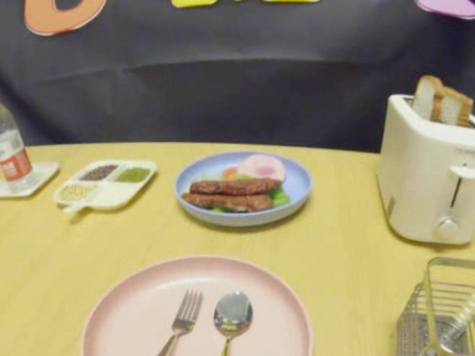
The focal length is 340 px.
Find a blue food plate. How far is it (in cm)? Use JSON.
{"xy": [214, 163], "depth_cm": 54.6}
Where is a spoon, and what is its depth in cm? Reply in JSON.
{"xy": [233, 314], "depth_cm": 29.7}
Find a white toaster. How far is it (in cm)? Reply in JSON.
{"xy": [442, 158], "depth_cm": 31.4}
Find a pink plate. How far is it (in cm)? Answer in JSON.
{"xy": [126, 333], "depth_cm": 27.7}
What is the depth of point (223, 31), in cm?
62.4
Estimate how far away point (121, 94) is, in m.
0.732
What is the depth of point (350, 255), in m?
0.384
